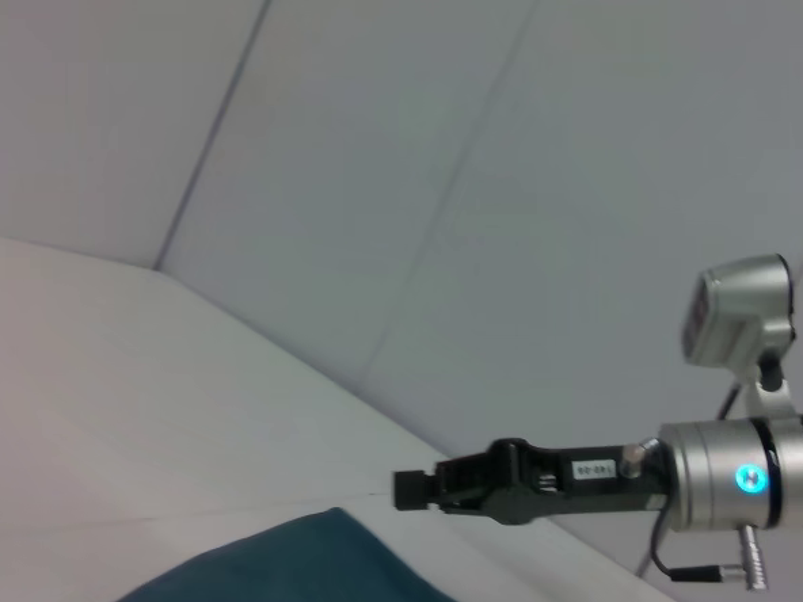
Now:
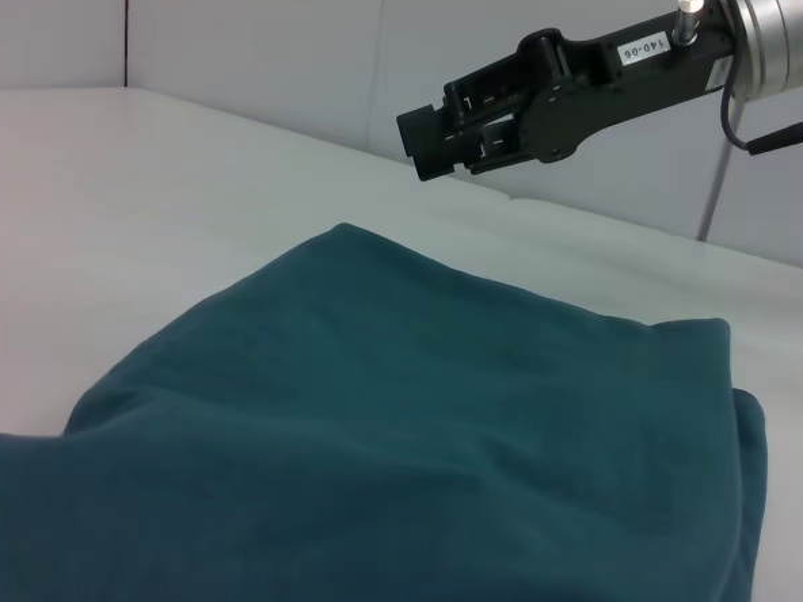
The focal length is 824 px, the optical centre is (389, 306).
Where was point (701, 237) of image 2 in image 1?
[640, 574]
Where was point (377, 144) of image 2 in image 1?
[369, 394]
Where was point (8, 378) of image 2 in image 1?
[18, 583]
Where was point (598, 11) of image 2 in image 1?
[591, 349]
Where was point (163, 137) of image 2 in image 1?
[181, 336]
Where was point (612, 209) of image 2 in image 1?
[565, 523]
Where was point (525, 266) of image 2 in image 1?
[481, 568]
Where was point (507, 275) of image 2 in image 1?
[464, 575]
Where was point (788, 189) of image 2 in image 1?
[724, 558]
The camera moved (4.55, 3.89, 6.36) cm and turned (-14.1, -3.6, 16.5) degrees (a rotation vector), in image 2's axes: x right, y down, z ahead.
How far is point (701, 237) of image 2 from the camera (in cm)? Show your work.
In image 1: (640, 574)
Lens distortion: small
Corrected for the turn = (640, 574) rotated by (14.1, 3.6, -16.5) degrees = (724, 282)
Parallax in y = 282 − 237 = 45 px
Pixels from centre = 282 − 306 = -24 px
Depth = (focal length × move down − pixels from centre × move ahead) / parallax = (824 × 3.89 − (-24) × 6.36) / 45 = (3205.36 − (-152.64)) / 45 = 3358 / 45 = 74.6 cm
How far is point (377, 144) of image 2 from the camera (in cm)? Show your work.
In image 1: (369, 394)
Lens distortion: small
Corrected for the turn = (369, 394) rotated by (14.1, 3.6, -16.5) degrees = (417, 187)
Parallax in y = 187 − 144 = 43 px
Pixels from centre = 187 − 306 = -119 px
Depth = (focal length × move down − pixels from centre × move ahead) / parallax = (824 × 3.89 − (-119) × 6.36) / 43 = (3205.36 − (-756.84)) / 43 = 3962.2 / 43 = 92.1 cm
